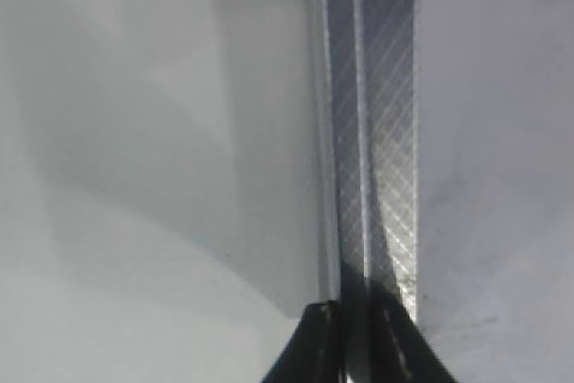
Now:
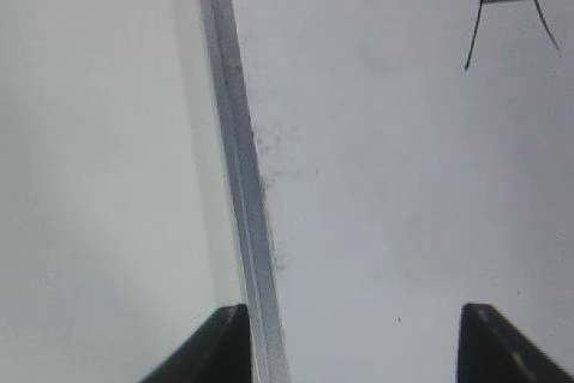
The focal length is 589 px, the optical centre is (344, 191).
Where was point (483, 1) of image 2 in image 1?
out of view
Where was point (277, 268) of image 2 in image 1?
out of view
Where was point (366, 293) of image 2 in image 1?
out of view
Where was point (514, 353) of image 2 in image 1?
on the gripper
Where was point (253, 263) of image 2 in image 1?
out of view
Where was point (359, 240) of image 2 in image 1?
out of view
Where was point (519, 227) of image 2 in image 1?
out of view
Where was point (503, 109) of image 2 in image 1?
out of view
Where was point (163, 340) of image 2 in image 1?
out of view
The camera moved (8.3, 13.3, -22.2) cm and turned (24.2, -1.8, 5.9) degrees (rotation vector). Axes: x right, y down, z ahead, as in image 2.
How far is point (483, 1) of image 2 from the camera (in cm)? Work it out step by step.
In image 1: out of view, so can't triangulate
Estimated depth ≈ 36.1 cm
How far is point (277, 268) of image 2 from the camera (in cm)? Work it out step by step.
In image 1: out of view, so can't triangulate
Estimated depth ≈ 32.9 cm
